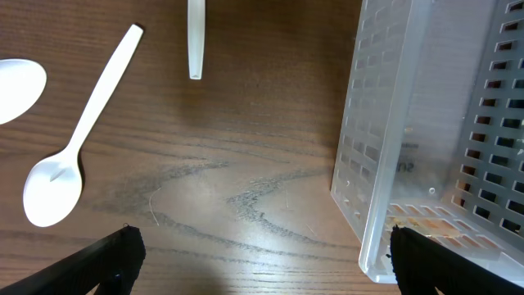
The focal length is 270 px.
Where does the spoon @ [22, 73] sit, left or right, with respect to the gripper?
left
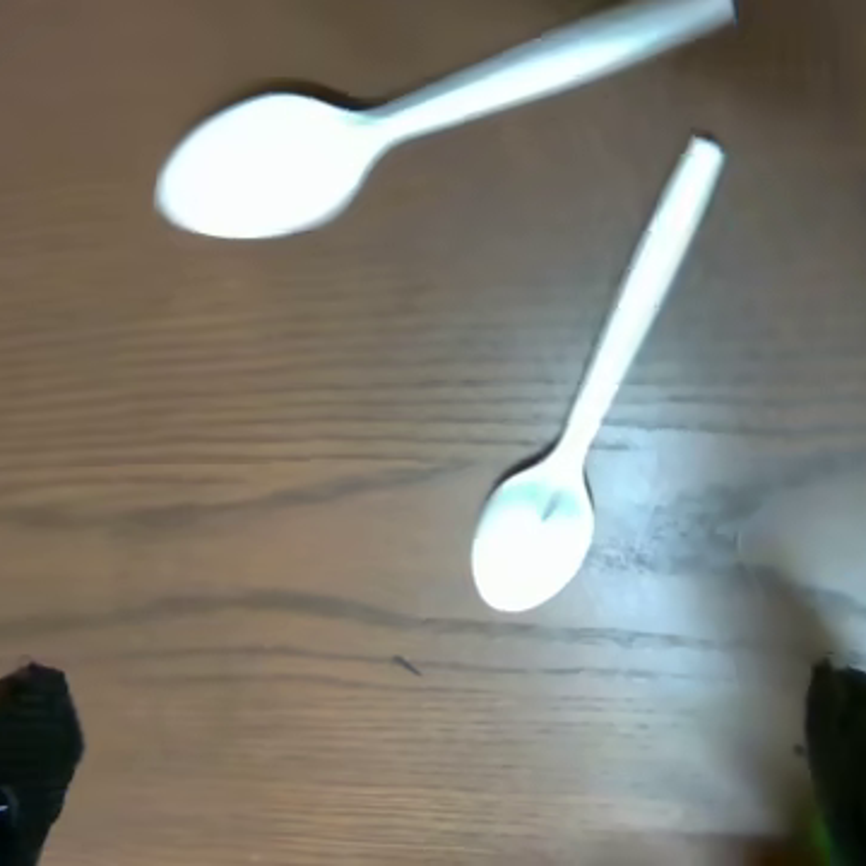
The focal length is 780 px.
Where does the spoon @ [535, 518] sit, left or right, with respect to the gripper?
right
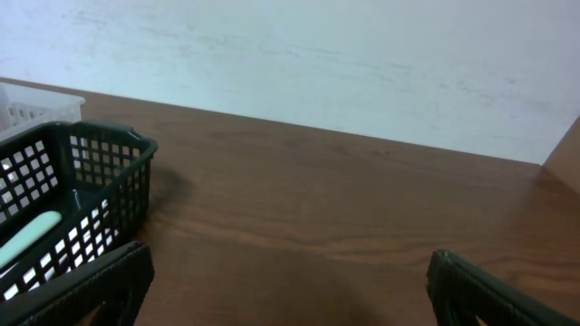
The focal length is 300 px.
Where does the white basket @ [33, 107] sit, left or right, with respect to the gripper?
left
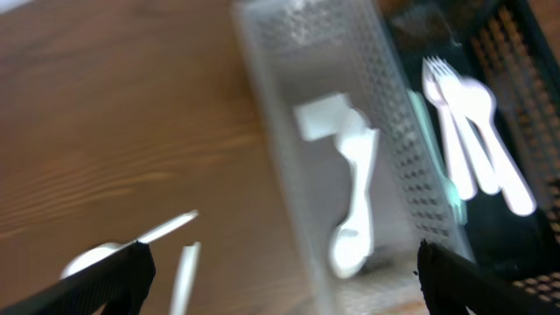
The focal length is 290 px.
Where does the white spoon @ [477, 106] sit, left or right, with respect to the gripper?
right
